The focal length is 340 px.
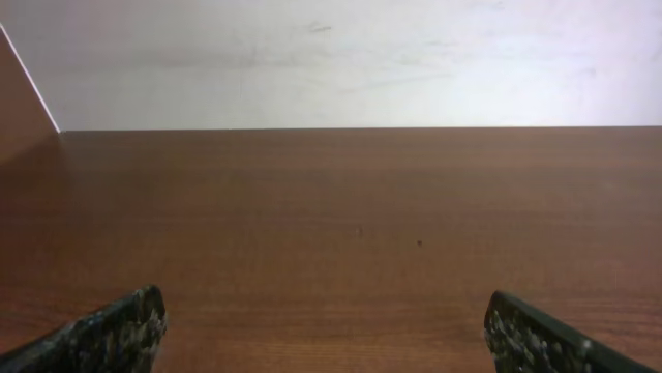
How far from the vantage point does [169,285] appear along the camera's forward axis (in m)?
0.32

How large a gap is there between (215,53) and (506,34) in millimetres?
470

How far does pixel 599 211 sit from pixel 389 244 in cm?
26.1

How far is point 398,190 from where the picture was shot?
1.458 feet

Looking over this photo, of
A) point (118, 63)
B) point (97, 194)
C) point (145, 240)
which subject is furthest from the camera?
point (118, 63)

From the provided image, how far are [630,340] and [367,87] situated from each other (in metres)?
0.46

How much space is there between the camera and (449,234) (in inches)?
14.50

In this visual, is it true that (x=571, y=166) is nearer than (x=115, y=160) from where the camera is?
Yes

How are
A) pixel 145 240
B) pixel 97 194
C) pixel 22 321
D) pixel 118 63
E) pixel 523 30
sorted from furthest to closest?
pixel 118 63 > pixel 523 30 > pixel 97 194 > pixel 145 240 > pixel 22 321

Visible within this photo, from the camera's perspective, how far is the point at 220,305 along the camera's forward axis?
29.8cm

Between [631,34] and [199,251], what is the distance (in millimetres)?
697

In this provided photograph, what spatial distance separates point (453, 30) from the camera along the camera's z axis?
0.52 m

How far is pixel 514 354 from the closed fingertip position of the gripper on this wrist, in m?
0.05

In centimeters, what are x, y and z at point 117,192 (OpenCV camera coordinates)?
(-29.5, 0.7, 45.9)

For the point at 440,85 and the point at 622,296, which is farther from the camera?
the point at 440,85

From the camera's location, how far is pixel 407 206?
0.41 metres

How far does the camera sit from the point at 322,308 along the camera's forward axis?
0.29 metres

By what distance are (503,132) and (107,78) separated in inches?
27.77

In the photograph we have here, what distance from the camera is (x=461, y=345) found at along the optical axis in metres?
0.26

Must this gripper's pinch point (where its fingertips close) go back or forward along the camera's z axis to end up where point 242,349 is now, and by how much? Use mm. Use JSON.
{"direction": "forward", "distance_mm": 167}

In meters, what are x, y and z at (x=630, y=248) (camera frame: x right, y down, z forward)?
(0.308, 0.063, 0.342)

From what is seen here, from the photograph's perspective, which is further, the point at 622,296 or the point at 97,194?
the point at 97,194

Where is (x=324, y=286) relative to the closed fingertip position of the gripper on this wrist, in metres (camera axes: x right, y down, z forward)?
(-0.006, 0.058, 0.218)

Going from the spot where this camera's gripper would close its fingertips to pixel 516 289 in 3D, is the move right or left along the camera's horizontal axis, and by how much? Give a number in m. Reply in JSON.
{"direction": "right", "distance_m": 0.169}

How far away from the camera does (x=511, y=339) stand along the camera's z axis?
0.08 metres

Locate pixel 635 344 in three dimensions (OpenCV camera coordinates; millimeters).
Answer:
(234, 121, 257)

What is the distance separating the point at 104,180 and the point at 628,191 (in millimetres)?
715
